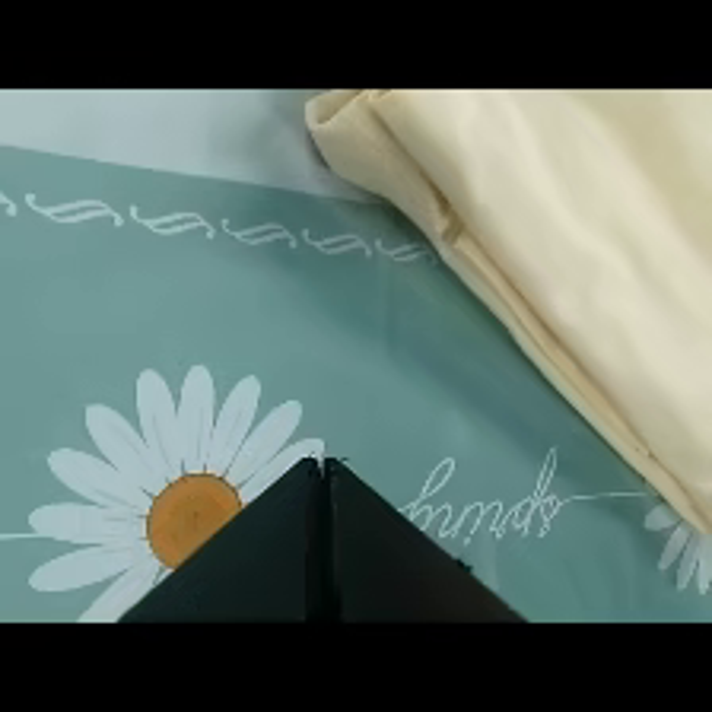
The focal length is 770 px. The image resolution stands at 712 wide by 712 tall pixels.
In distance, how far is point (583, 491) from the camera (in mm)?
389

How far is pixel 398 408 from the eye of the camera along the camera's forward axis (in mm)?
332

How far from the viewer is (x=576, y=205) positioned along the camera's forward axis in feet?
1.05

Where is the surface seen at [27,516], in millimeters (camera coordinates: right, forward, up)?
(-103, 259, -50)

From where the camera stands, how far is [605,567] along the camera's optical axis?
0.40 meters

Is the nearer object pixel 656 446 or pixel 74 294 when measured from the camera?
pixel 74 294

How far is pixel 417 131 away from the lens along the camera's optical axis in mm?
274

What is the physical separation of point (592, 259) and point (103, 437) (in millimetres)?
213

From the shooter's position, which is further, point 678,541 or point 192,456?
point 678,541

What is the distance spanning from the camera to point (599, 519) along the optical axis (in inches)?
15.57

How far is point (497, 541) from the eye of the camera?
0.36 metres

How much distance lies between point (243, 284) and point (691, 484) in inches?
10.05

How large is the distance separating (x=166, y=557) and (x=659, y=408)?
9.09 inches

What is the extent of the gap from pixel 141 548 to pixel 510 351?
190 millimetres

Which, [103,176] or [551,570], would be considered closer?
[103,176]

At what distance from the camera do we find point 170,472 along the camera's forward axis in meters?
0.28

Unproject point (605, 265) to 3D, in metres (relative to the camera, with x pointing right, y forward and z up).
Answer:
(0.118, 0.330, 0.044)

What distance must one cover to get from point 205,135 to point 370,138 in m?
0.06

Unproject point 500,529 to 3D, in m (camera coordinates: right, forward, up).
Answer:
(0.080, 0.363, -0.077)

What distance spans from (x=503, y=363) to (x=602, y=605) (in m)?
0.15

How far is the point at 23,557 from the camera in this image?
0.851ft
